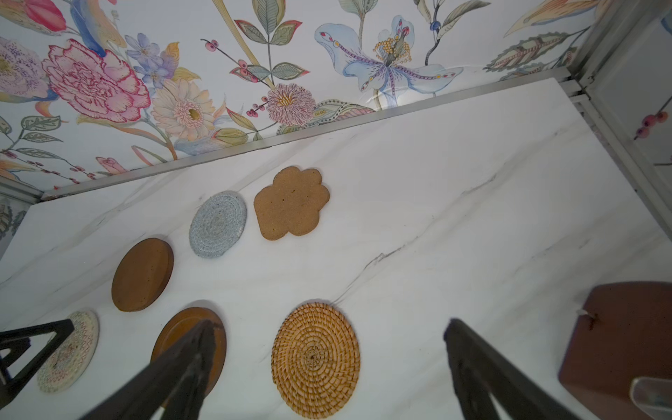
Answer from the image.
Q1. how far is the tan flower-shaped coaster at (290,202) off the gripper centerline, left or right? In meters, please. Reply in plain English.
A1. Just about 0.062 m left.

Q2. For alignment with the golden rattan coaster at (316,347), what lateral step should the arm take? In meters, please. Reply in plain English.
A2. It comes to 0.016 m left.

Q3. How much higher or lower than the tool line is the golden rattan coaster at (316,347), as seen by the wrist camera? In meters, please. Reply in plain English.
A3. 0.181 m down relative to the gripper axis.

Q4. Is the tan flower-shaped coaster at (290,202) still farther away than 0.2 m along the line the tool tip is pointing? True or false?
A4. true

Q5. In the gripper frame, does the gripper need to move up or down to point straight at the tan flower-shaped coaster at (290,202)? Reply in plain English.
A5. Shift down.

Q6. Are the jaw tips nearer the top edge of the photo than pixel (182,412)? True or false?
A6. True.

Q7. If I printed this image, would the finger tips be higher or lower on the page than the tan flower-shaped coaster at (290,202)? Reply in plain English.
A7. In the image, the finger tips appear lower than the tan flower-shaped coaster at (290,202).

